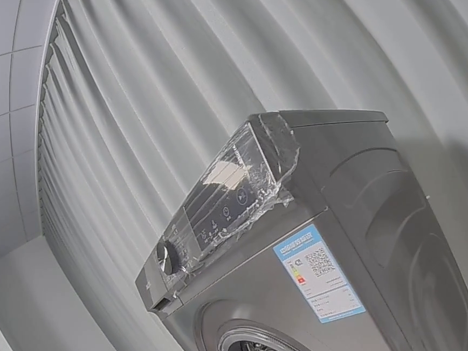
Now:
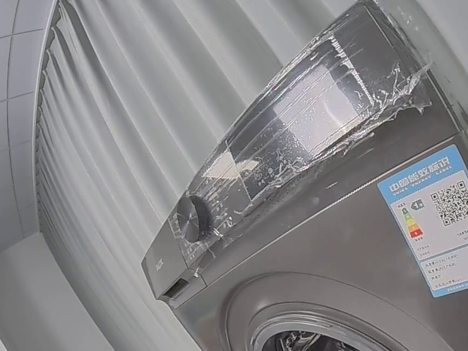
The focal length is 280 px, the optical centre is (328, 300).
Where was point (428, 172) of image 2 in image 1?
[301, 241]
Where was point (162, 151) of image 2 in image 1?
[154, 170]
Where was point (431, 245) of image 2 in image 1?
[311, 288]
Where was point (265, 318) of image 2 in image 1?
[227, 329]
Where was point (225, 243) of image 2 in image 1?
[191, 277]
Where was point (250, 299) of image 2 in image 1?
[215, 315]
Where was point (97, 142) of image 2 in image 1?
[96, 156]
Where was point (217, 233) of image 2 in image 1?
[184, 270]
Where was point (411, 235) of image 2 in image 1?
[298, 281]
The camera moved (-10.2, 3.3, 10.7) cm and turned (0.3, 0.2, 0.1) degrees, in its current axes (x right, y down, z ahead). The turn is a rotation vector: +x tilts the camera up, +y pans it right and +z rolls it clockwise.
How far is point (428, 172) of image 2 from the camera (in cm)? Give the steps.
Match in image 1: (301, 241)
Lens distortion: too large to triangulate
Depth ≈ 18.6 cm
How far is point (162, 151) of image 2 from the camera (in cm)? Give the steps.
Match in image 1: (154, 170)
Lens distortion: too large to triangulate
Depth ≈ 97.3 cm
